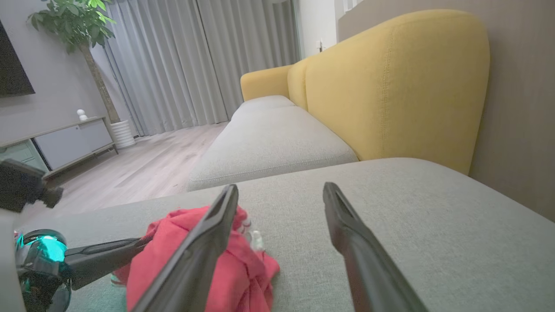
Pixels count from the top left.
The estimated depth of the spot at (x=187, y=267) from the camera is 65 mm.
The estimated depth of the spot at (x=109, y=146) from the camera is 2571 mm.
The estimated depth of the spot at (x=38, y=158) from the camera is 1725 mm.
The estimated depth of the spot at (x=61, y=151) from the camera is 1934 mm.
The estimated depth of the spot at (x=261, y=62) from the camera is 3380 mm.
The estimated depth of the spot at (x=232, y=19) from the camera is 3118 mm.
